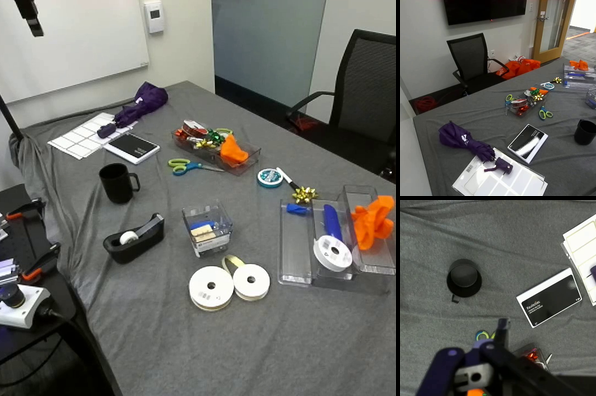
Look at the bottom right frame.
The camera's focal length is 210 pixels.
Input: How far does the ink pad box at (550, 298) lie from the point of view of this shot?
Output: 682 millimeters
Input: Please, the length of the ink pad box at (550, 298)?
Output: 194 millimeters
